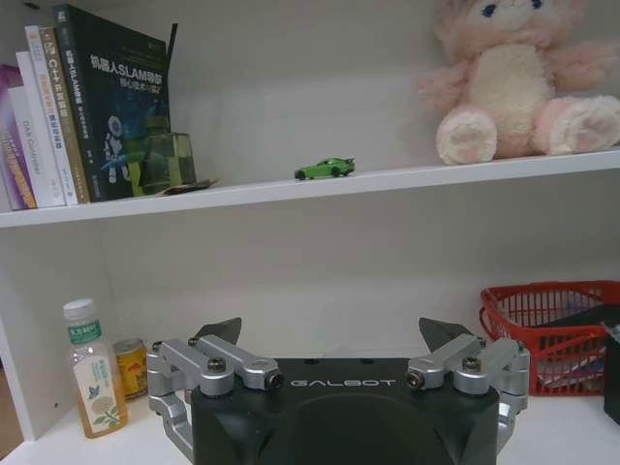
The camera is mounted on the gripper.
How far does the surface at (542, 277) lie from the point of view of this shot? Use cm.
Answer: Approximately 67.6 cm.
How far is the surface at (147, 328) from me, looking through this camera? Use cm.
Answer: Approximately 78.9 cm.
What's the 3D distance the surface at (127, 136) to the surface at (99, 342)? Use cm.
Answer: Approximately 31.7 cm.
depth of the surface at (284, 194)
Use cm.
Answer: Approximately 45.5 cm.
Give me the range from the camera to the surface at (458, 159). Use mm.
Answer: Approximately 469 mm.
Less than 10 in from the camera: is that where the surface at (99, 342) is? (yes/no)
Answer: No.
